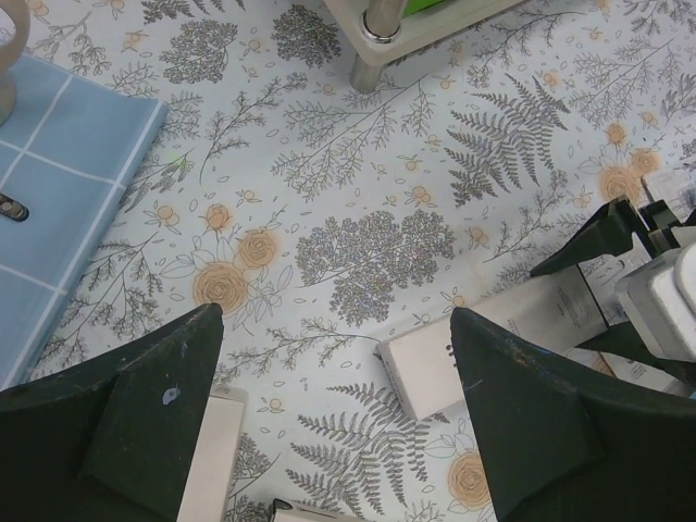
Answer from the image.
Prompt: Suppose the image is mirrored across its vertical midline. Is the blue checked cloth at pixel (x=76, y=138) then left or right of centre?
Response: Right.

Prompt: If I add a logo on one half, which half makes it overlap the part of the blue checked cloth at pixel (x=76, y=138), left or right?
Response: Left.

